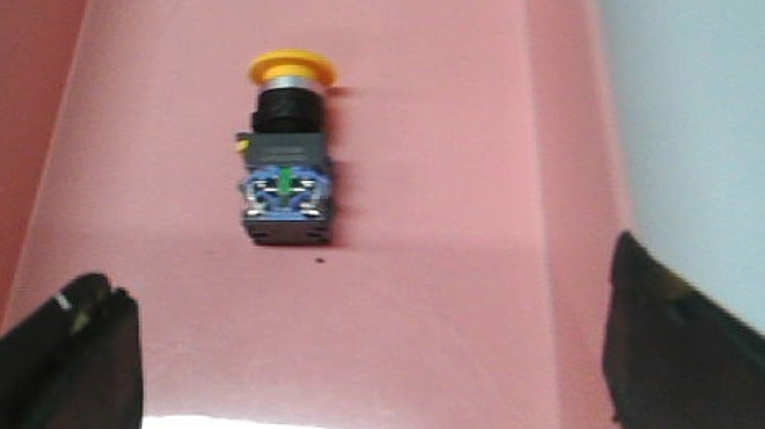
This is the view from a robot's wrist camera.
The left/right displacement of the yellow cap relative to the tool tip is 0.023 m to the left.
Along the tool axis, the yellow cap sits beyond the tool tip by 0.233 m.
